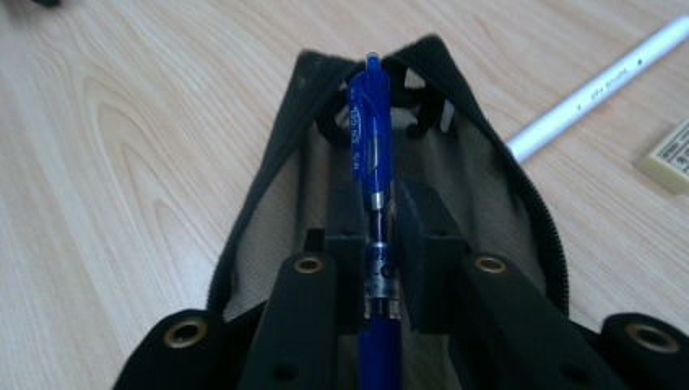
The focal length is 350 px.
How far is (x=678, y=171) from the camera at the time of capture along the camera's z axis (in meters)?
0.162

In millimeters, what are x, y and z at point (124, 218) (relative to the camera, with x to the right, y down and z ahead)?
(-119, 13, 191)

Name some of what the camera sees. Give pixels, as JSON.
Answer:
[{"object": "open black pencil case", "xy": [268, 186]}]

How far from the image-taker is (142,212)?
19.2 centimetres

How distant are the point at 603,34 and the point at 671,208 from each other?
11.4 cm

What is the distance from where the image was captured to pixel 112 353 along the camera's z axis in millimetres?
163

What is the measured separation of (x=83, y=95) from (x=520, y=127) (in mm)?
273

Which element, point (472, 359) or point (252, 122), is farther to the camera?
point (252, 122)

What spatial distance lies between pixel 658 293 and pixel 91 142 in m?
0.307

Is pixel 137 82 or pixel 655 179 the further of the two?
pixel 137 82

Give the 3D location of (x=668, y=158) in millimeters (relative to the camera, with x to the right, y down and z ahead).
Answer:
(153, -17, 165)

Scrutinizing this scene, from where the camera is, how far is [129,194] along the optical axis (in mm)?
197

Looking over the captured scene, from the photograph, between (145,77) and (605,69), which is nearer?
(605,69)

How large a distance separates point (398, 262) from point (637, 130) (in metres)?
0.175

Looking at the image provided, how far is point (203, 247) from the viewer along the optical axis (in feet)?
0.591

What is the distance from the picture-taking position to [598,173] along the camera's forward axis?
0.178 m

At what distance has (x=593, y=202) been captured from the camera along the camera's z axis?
0.564 feet

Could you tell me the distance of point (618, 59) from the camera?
0.674 ft
